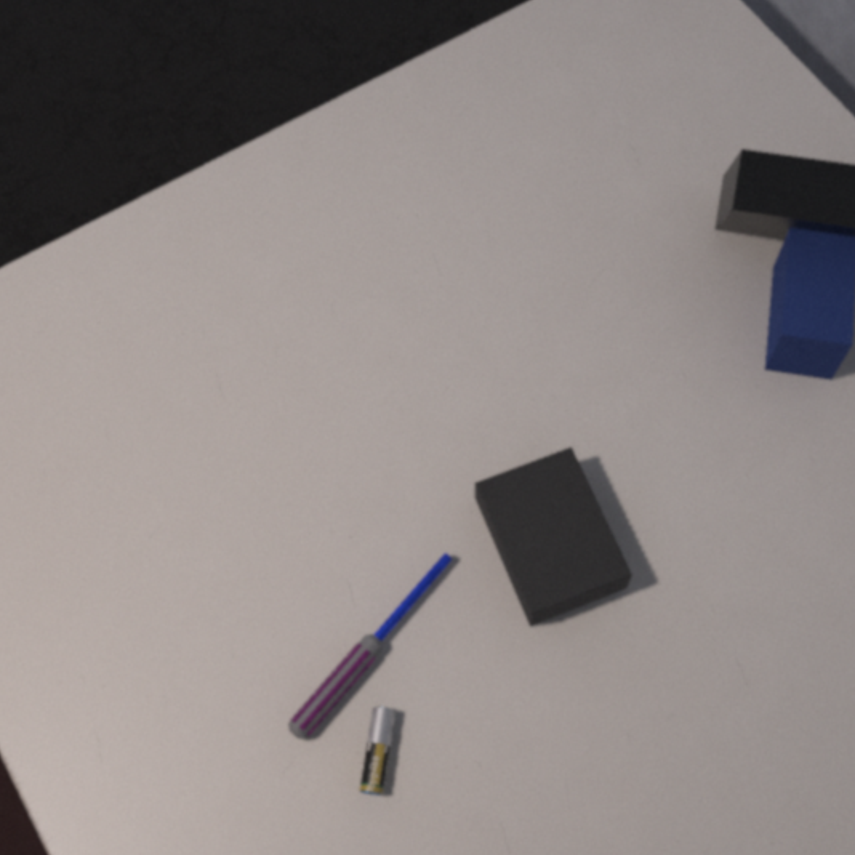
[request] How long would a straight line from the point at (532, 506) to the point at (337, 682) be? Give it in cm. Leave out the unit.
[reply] 16.4
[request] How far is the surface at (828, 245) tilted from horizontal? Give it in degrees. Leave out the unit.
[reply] 0
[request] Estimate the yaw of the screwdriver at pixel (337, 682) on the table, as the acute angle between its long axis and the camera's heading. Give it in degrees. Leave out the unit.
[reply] 45
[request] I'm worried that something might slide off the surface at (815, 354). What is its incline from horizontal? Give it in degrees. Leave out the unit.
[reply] 90
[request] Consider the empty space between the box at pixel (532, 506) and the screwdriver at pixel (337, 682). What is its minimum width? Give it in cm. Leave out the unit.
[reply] 3.0
